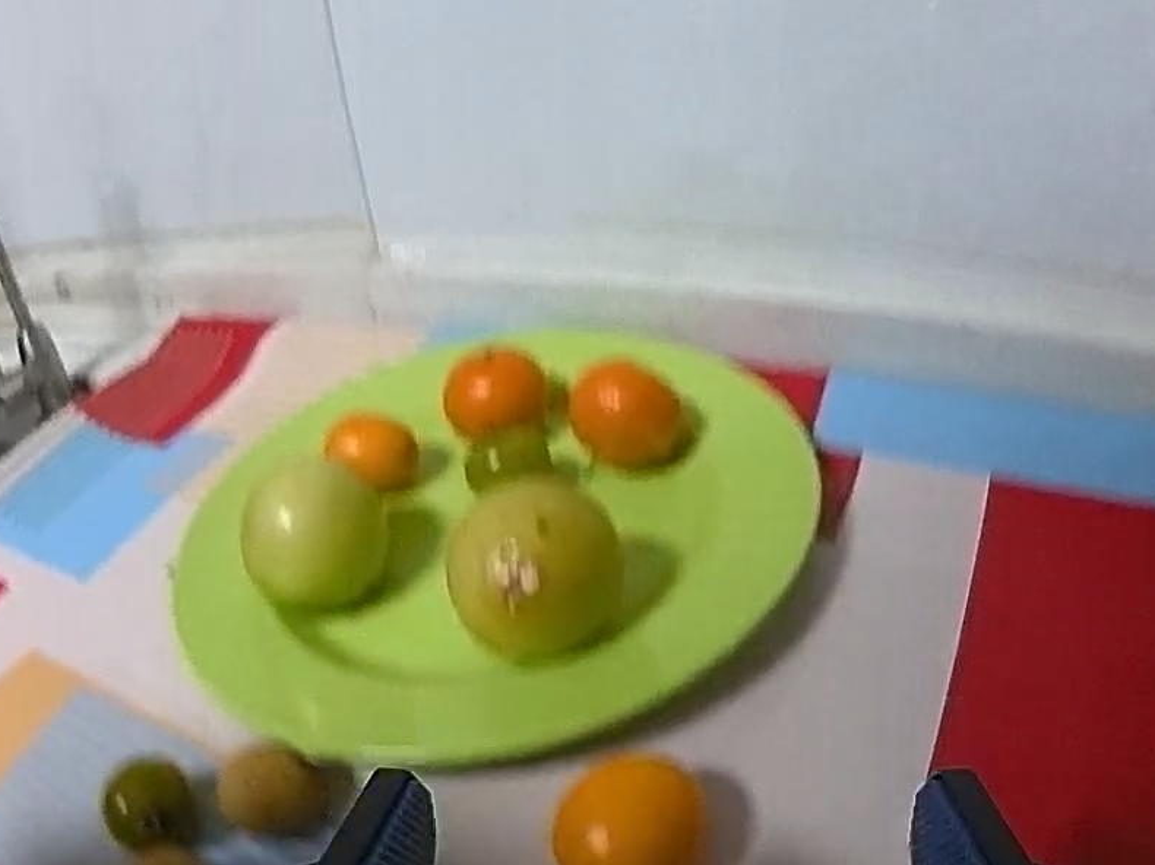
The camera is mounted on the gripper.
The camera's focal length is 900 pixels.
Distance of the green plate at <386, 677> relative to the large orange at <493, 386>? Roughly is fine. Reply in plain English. Around 12 centimetres, point to point.
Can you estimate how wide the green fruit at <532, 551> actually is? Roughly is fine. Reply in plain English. Around 5 centimetres across.
